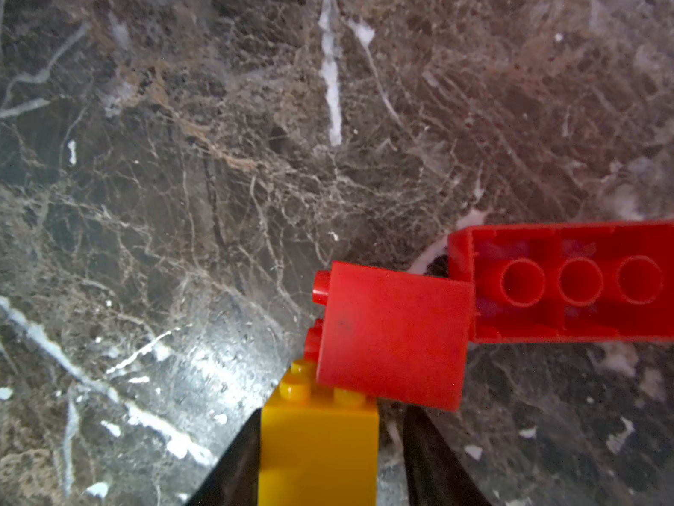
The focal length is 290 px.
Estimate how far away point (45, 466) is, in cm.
11.5
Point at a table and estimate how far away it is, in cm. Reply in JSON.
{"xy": [151, 193], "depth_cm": 11.4}
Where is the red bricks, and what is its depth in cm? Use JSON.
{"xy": [394, 335], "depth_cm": 7.6}
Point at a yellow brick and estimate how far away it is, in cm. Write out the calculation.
Pixel: (318, 451)
Edge pixels: (260, 429), (378, 434)
Span in the image = √((378 - 260)² + (434 - 429)²) = 118 px
Real span ≈ 3.1 cm
Distance = focal length × real span / span in the image = 290 × 3.1 / 118 = 7.6 cm
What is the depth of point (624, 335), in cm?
8.0
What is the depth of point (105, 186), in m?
0.116
